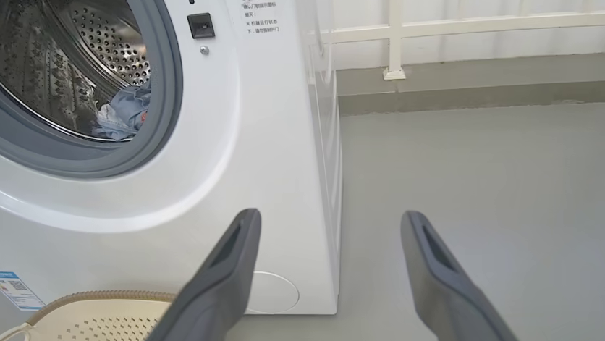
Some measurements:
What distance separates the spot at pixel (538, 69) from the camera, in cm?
103.9 cm

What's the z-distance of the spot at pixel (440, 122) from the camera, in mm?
1011 mm

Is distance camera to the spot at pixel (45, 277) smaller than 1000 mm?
yep

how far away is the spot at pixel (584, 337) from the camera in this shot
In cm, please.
48.6 cm

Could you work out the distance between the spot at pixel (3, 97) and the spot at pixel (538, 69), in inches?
50.4 in

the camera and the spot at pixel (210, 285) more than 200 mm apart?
nope

